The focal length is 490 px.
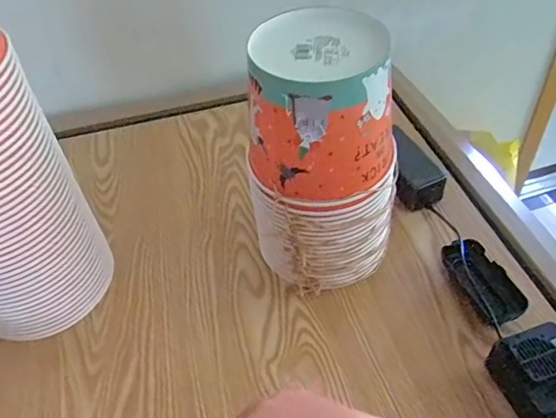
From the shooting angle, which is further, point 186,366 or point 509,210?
point 509,210

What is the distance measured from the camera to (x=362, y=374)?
516mm

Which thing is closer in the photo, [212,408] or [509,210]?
[212,408]

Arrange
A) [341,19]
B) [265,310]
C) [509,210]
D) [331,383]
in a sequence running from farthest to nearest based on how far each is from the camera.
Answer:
[509,210] > [265,310] > [331,383] > [341,19]

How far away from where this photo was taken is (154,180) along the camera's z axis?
737 mm

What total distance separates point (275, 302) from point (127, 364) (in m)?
0.174

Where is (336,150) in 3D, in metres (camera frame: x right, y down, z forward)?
(0.053, -0.053, 0.440)

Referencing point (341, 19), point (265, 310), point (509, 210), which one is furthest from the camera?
point (509, 210)

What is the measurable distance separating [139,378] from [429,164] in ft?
1.449

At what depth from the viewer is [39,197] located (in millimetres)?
506

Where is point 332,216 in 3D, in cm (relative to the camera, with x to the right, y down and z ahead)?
(5.5, 0.8, 49.2)

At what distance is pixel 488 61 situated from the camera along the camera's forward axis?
1201 mm

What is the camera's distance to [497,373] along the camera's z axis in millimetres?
484

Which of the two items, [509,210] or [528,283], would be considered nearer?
[528,283]

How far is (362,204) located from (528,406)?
0.246 meters

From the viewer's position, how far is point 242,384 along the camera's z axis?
51.9cm

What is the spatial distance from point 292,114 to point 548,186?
150.8 centimetres

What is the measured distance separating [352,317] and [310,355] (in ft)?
0.217

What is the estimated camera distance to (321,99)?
404 millimetres

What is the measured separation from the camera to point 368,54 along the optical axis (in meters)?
0.430

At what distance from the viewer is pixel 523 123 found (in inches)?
50.85

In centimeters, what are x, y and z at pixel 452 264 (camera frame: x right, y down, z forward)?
(20.3, 6.4, 56.6)

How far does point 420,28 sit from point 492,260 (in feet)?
2.896
